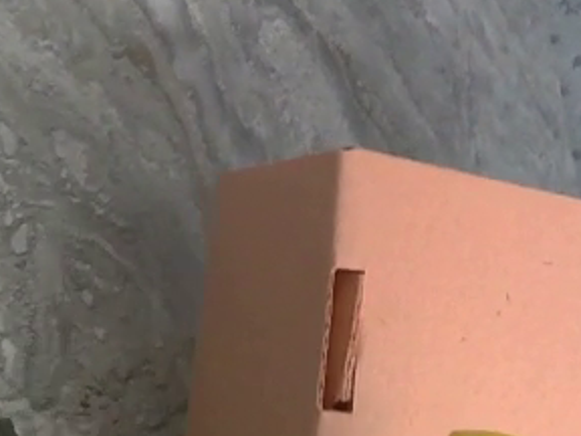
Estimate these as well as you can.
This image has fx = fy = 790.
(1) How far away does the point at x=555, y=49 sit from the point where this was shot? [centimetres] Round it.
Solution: It's 78 cm away.
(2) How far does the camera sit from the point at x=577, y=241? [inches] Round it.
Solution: 6 in from the camera.
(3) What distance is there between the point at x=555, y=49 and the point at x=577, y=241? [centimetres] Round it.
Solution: 69 cm
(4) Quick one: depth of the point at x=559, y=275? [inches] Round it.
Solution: Approximately 5 in.
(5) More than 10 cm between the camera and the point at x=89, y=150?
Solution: yes
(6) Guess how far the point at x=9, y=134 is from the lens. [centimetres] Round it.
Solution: About 13 cm from the camera.
